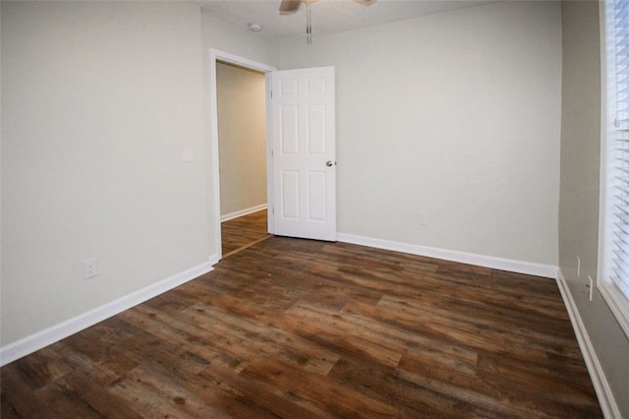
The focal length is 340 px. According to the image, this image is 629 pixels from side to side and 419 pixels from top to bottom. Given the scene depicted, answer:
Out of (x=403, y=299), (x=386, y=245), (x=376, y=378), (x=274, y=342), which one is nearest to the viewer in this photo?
(x=376, y=378)

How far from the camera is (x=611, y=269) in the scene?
1696 millimetres

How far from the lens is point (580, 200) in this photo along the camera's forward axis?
2268mm

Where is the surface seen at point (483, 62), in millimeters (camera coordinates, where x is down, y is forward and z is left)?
(-1401, 3287, -1607)

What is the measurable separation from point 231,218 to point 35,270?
364cm

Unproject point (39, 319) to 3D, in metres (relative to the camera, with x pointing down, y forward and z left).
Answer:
(0.68, 2.13, 1.70)

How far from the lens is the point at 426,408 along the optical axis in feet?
5.26

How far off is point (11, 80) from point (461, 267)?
12.3 ft

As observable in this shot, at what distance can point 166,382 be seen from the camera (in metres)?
1.80

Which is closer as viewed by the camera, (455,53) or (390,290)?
(390,290)

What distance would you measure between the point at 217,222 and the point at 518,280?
2934 millimetres

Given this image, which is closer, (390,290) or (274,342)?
(274,342)

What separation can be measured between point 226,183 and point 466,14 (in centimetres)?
400

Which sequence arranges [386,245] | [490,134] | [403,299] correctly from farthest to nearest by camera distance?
[386,245]
[490,134]
[403,299]

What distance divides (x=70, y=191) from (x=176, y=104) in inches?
45.1

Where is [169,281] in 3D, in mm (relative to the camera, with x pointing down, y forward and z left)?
(626, 2988, 1256)

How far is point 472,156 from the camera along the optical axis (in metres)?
3.43

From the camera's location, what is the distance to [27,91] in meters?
1.99

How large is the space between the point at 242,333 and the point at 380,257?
194 cm

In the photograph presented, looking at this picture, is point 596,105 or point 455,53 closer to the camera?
point 596,105

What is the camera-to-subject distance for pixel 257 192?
6.36 meters

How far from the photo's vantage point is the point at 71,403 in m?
1.66

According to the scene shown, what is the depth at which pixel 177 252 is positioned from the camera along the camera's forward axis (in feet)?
10.1
